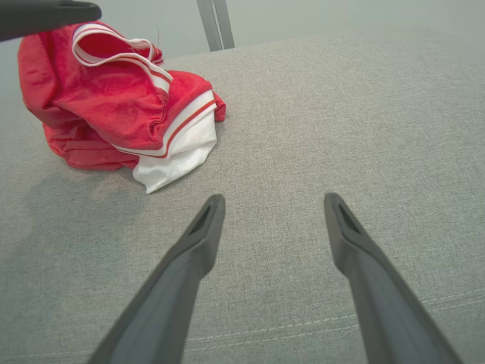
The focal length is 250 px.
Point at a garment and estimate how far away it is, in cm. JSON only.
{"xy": [127, 112], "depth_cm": 20.6}
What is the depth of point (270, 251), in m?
0.201
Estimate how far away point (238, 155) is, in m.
0.257
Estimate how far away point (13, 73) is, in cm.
71.2
